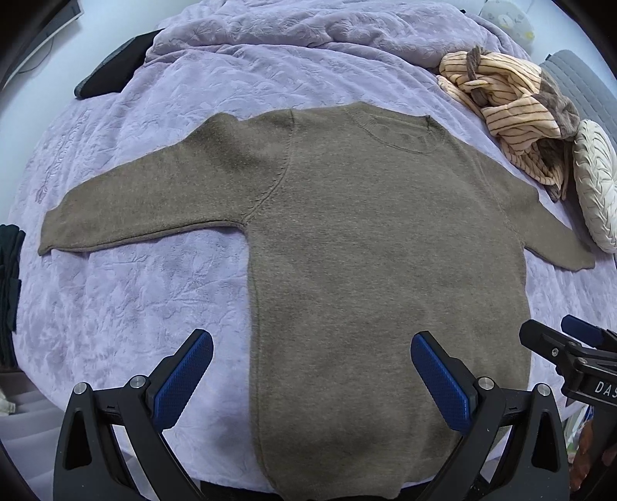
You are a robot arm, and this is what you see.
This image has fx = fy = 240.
Q: Checking: how far is the point at x=464, y=96 from my camera right now? In centimeters, please.
A: 35.9 cm
Q: Checking: how far is the point at x=417, y=256 from my camera right now? In centimeters, please.
A: 25.1 cm
Q: Checking: how far is the point at x=373, y=327 from my camera right now? In centimeters, please.
A: 22.1 cm
